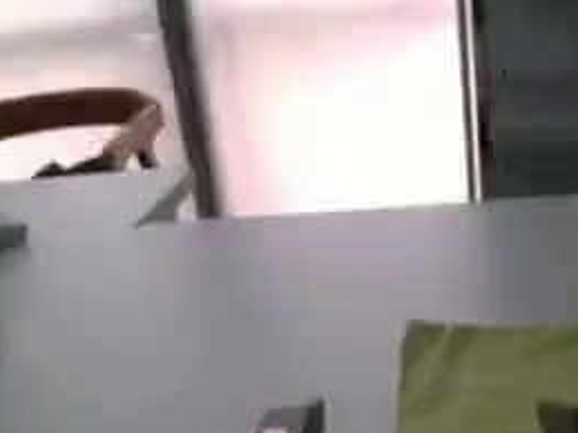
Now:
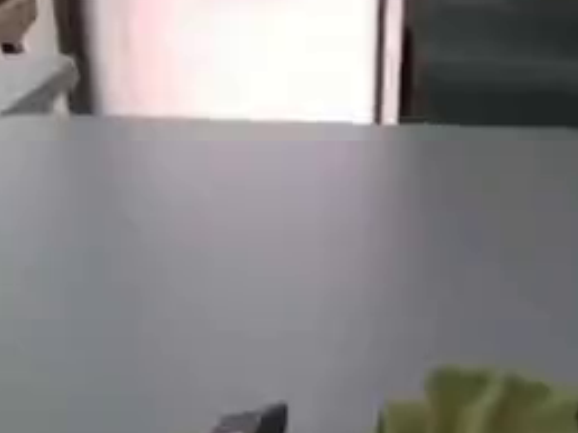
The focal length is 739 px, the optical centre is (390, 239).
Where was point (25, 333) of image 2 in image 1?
[157, 409]
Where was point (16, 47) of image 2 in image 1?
[148, 155]
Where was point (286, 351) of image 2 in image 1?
[351, 413]
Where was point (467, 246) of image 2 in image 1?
[509, 314]
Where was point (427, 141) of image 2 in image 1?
[486, 219]
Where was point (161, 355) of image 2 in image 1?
[256, 421]
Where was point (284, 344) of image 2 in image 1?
[349, 408]
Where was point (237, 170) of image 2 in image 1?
[322, 261]
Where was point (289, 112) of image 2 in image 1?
[391, 184]
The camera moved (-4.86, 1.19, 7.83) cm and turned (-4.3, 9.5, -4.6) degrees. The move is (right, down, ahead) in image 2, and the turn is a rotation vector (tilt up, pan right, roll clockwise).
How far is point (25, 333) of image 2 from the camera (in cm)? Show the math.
In image 1: (157, 409)
Lens distortion: small
Without the rotation = (157, 409) rotated by (4.3, -9.5, 4.6) degrees = (6, 336)
Disparity in x = 6 − 25 = -19 px
Pixels from centre = 6 − 390 = -384 px
Depth = (focal length × move right − pixels from centre × move ahead) ÷ disparity = (739 × (-4.86) − (-384) × 7.83) ÷ (-19) = (-3591.54 − (-3006.72)) ÷ (-19) = -584.82 ÷ (-19) = 30.8 cm
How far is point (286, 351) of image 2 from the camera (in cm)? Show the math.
In image 1: (351, 413)
Lens distortion: small
Without the rotation = (351, 413) rotated by (4.3, -9.5, 4.6) degrees = (216, 350)
Disparity in x = 216 − 286 = -70 px
Pixels from centre = 216 − 390 = -174 px
Depth = (focal length × move right − pixels from centre × move ahead) ÷ disparity = (739 × (-4.86) − (-174) × 7.83) ÷ (-70) = (-3591.54 − (-1362.42)) ÷ (-70) = -2229.12 ÷ (-70) = 31.8 cm
